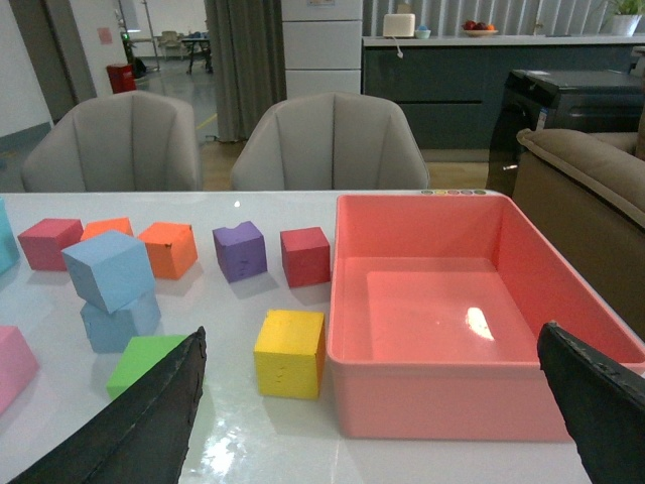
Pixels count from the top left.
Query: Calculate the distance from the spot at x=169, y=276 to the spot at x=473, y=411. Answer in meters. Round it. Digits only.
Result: 0.44
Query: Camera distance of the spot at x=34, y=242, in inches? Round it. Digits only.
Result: 23
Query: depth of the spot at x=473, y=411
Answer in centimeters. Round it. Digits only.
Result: 33
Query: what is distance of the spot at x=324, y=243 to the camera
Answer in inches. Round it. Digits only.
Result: 22
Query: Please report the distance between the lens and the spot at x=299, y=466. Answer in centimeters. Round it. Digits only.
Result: 34
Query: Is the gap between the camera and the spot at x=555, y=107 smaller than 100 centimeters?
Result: no
